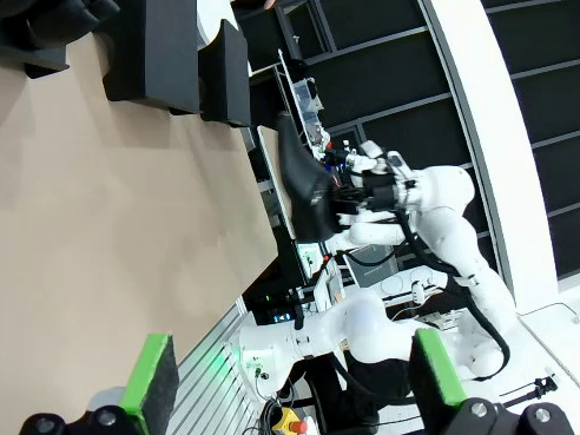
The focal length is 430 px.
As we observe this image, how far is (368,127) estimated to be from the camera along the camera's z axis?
15.395 ft

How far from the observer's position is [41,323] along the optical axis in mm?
339

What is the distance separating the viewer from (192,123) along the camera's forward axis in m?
0.88

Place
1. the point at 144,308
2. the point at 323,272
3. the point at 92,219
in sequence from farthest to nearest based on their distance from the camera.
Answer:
the point at 323,272, the point at 144,308, the point at 92,219

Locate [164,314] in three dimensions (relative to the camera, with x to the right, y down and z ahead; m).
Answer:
(-0.172, 0.131, 0.557)

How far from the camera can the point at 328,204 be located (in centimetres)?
84.7

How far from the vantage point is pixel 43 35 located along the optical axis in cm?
29.7

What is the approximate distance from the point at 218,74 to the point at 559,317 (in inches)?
167.13

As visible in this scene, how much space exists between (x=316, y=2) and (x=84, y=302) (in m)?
4.87

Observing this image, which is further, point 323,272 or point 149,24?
point 323,272

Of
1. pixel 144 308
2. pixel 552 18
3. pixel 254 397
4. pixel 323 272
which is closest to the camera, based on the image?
pixel 144 308

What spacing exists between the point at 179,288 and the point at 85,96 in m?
0.31

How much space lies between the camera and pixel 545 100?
3945mm

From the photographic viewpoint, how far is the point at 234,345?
3.429ft

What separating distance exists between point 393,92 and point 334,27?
101.0cm

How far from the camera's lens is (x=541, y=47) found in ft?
12.59

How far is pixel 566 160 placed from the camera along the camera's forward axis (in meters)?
4.00

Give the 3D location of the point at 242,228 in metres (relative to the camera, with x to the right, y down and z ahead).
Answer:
(-0.114, 0.025, 1.013)

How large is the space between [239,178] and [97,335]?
73.5 centimetres

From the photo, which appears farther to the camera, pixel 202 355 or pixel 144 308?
pixel 202 355

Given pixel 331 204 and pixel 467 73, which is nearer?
pixel 331 204

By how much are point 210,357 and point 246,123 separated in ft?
1.92

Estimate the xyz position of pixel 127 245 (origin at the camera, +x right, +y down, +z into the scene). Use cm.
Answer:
(-20.9, 3.6, 52.4)
